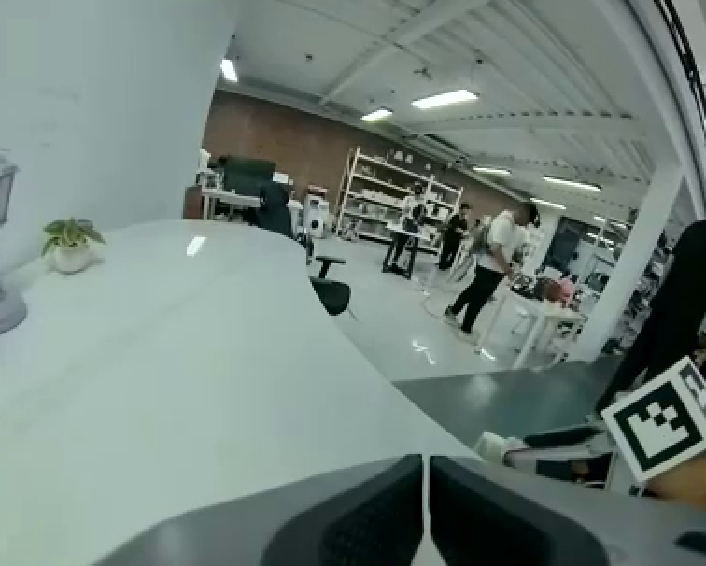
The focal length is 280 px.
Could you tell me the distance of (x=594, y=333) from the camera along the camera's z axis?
7.573ft

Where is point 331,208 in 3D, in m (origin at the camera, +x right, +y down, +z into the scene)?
(-0.446, -1.475, 5.669)

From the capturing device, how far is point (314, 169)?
5.441 metres

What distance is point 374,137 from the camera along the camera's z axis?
5.177m

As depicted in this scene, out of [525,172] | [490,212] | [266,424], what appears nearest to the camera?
[266,424]

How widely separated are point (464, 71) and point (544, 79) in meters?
0.923

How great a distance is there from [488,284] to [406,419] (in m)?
2.898

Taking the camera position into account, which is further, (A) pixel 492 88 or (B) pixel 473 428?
(A) pixel 492 88

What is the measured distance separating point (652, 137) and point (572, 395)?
8.338 ft

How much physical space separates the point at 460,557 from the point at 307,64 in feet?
16.400

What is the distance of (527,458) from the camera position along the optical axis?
0.203m

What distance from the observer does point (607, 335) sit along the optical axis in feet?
7.291

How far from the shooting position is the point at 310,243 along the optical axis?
4.019 metres

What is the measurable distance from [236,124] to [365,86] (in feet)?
8.260

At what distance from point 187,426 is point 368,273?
13.390 ft

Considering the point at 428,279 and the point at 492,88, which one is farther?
the point at 428,279

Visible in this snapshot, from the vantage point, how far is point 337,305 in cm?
197.0

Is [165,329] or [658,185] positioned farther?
[658,185]

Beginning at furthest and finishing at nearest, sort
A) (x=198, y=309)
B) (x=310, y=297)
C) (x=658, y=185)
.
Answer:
(x=658, y=185)
(x=310, y=297)
(x=198, y=309)

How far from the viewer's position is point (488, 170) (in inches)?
179.32

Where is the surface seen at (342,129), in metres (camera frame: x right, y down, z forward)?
(-0.285, -2.893, 5.181)

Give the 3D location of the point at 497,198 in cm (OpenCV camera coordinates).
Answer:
(263.2, -165.7, 477.1)

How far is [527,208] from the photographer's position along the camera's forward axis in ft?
8.237
